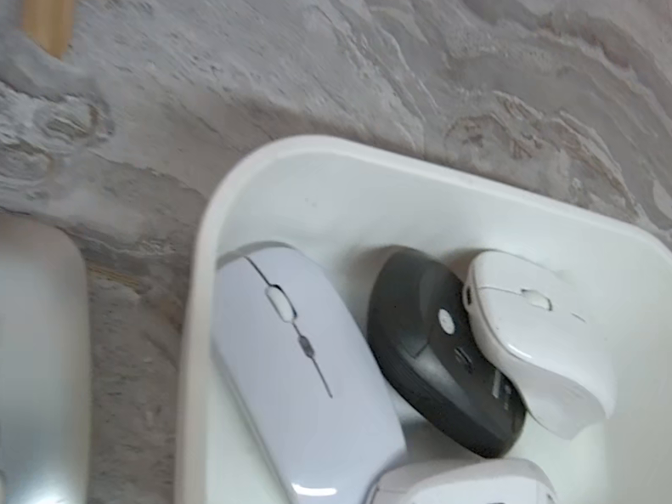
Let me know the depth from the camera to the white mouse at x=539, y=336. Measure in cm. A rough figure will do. 24 centimetres.
